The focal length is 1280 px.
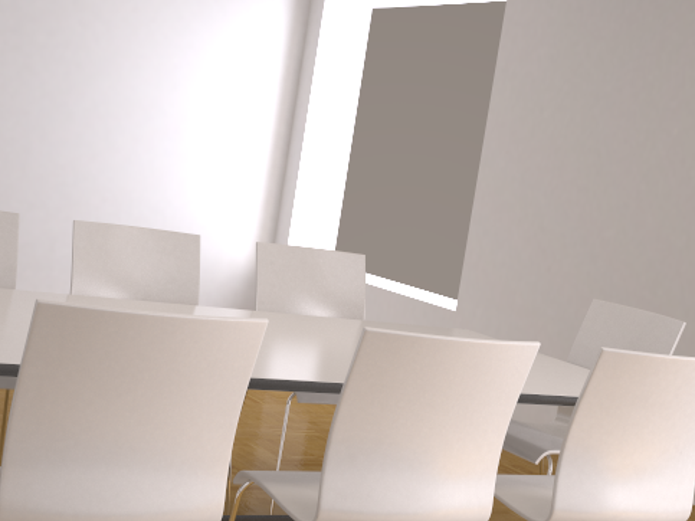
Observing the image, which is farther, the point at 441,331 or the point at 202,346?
the point at 441,331

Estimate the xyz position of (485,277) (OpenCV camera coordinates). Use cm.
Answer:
(79, 10, 728)

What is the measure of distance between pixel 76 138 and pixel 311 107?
1.72 meters

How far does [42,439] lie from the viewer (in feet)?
8.13

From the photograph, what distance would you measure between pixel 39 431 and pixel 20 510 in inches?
6.3

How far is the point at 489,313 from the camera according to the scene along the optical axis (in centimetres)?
721

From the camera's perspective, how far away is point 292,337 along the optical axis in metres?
3.88

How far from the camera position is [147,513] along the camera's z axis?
8.48 ft

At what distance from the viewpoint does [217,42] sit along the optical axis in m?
9.30

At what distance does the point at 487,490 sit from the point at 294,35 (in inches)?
274

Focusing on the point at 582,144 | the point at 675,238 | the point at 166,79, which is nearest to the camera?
the point at 675,238

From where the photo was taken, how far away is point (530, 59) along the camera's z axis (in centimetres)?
713

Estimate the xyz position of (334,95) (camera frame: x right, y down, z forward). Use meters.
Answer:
(-0.09, -1.22, 9.54)

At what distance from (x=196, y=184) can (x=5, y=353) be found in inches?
256

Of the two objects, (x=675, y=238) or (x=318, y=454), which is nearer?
(x=318, y=454)

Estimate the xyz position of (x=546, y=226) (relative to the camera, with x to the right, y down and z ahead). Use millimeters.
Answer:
(1071, -182, 6844)

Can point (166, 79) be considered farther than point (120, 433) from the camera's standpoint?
Yes

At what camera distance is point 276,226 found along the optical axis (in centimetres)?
972

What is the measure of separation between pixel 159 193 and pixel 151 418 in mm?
6803

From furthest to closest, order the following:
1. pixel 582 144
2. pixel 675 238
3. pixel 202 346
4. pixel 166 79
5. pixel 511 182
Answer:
pixel 166 79, pixel 511 182, pixel 582 144, pixel 675 238, pixel 202 346

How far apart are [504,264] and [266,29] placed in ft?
10.6

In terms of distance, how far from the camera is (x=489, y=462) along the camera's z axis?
3.01 m

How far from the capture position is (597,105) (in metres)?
6.57
